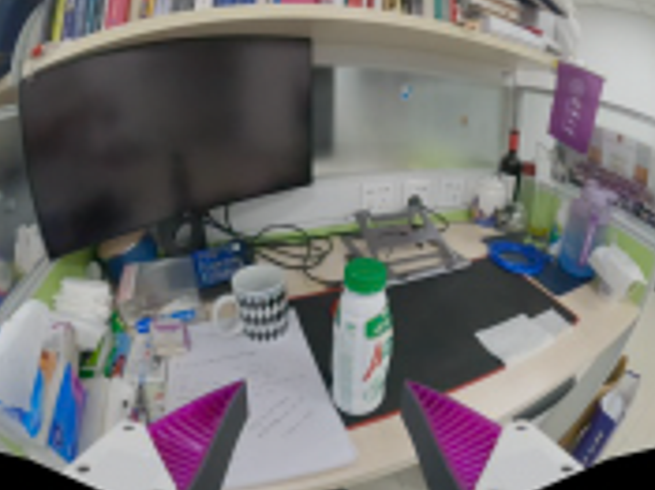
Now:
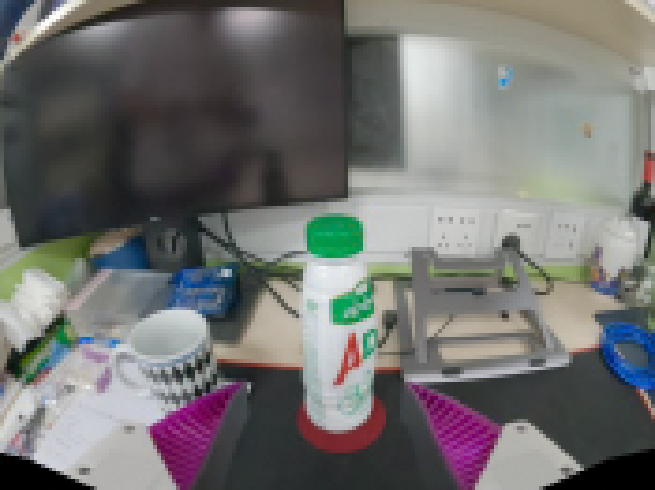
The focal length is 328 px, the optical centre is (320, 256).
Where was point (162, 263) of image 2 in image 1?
[176, 251]
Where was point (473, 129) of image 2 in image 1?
[384, 128]
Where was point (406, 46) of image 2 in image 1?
[338, 74]
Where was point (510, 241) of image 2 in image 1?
[415, 199]
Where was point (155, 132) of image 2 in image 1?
[184, 149]
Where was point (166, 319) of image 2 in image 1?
[242, 275]
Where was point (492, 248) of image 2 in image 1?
[402, 205]
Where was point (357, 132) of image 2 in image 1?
[308, 138]
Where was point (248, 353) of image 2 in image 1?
hidden
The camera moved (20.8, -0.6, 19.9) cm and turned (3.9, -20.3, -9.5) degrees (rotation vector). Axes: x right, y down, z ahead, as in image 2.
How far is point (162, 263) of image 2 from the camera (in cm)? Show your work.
Same point in image 1: (176, 251)
Lens distortion: too large to triangulate
Depth ≈ 51.9 cm
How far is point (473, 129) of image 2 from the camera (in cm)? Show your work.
Same point in image 1: (384, 128)
Lens distortion: too large to triangulate
Depth ≈ 46.1 cm
